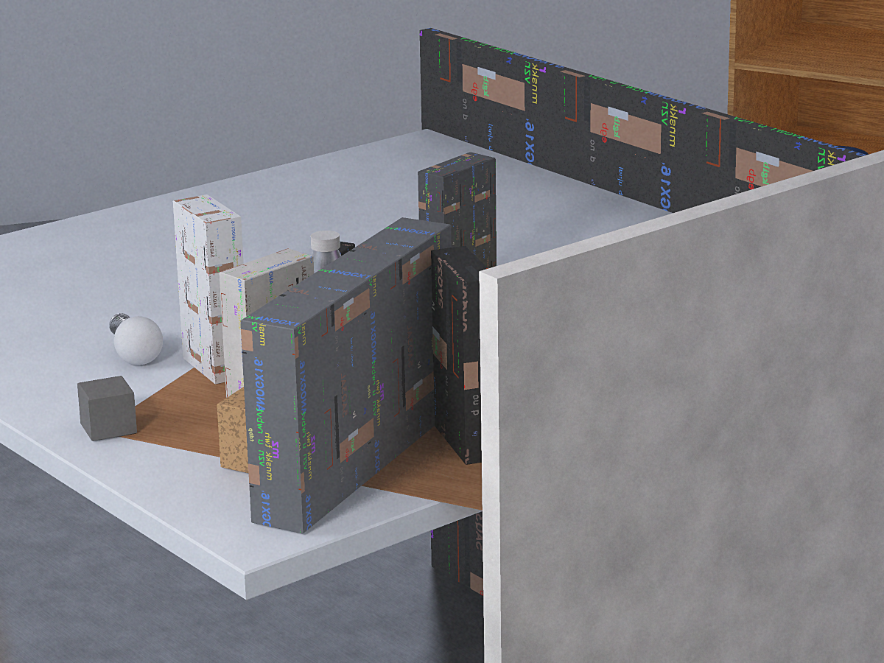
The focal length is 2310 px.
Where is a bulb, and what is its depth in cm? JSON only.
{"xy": [136, 338], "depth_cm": 246.3}
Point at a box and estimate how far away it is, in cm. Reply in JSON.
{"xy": [339, 375], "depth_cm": 212.3}
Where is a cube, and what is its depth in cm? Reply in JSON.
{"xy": [107, 408], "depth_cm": 229.8}
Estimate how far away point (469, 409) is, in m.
2.217
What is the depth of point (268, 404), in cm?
207.3
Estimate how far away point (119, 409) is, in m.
2.304
